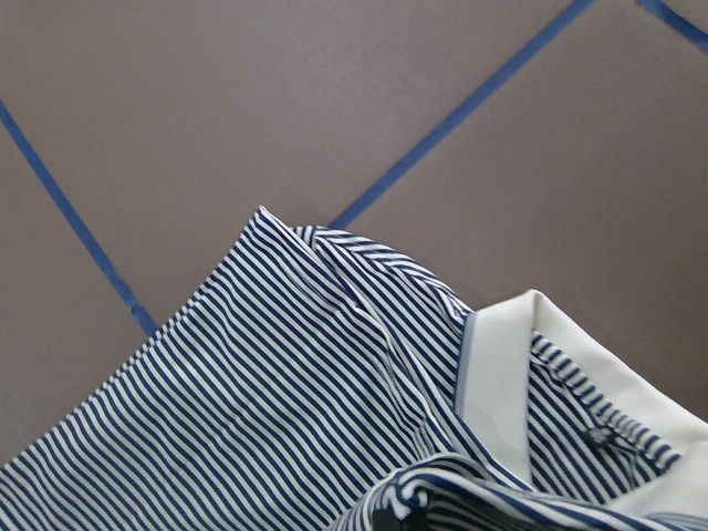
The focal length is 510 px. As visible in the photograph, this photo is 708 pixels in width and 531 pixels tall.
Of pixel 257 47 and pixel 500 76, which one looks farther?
pixel 257 47

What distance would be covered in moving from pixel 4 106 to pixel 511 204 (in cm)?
41.9

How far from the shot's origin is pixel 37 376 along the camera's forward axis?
36.7cm

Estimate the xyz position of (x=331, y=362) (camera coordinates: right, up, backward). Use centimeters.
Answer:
(-1.4, -5.9, -30.8)

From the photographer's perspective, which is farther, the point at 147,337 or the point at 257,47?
the point at 257,47

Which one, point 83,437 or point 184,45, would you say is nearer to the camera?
point 83,437

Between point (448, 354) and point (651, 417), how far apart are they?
10.6cm

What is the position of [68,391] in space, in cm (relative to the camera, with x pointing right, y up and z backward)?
(-20.2, -8.9, -35.9)

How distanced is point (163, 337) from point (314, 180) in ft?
0.48

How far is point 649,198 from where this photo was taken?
0.30m

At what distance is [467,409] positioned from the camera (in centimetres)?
27.6

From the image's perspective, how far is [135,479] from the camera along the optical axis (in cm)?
32.1

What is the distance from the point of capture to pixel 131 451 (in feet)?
1.06

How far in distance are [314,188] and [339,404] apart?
0.14 m

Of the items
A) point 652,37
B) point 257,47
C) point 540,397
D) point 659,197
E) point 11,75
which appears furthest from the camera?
point 11,75

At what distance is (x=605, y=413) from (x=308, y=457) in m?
0.16

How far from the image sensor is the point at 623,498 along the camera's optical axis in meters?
0.25

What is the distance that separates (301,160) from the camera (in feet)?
1.18

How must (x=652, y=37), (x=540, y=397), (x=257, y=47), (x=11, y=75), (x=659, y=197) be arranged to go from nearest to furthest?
(x=540, y=397)
(x=659, y=197)
(x=652, y=37)
(x=257, y=47)
(x=11, y=75)

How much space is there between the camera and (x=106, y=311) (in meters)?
0.37

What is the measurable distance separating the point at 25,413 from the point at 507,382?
33.0cm

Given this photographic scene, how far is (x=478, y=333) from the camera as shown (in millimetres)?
288

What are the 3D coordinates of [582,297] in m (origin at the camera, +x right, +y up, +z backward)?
(0.132, -0.019, -0.298)
